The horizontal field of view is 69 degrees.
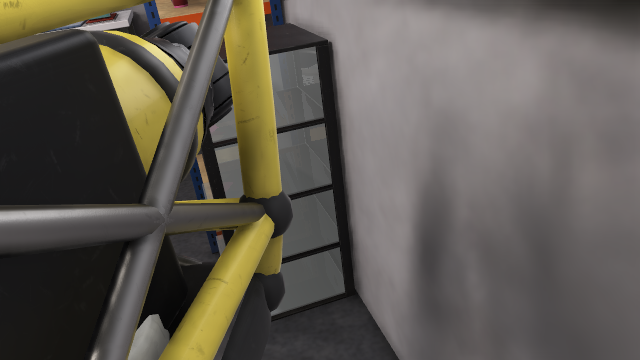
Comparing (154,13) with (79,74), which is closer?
(79,74)

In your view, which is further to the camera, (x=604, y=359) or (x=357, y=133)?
(x=357, y=133)

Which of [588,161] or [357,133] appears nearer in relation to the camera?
[588,161]

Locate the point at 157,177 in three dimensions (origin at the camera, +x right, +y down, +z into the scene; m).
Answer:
(-0.094, -0.001, 0.270)

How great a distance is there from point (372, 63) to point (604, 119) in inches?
23.71

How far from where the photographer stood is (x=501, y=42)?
1.995 feet

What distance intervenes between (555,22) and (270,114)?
33.8 centimetres

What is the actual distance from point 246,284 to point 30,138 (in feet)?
0.598

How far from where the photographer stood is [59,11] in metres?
0.182

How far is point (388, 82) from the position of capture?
0.972 metres

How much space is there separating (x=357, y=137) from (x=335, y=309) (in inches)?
25.80

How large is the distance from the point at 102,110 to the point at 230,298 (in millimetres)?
159

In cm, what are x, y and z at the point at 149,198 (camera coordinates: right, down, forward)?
(-9.6, 1.0, 26.3)

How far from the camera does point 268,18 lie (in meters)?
1.952

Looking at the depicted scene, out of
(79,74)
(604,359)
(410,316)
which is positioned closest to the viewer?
(79,74)

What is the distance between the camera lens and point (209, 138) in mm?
1252

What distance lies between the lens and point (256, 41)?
40.0cm

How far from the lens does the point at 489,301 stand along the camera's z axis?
2.622ft

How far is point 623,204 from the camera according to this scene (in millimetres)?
489

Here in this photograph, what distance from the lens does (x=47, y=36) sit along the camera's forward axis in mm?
299

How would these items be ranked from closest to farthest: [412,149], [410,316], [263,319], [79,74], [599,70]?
[79,74], [263,319], [599,70], [412,149], [410,316]

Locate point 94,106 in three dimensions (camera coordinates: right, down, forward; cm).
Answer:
(-15.0, -4.9, 31.3)

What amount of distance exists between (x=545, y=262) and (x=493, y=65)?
0.275m
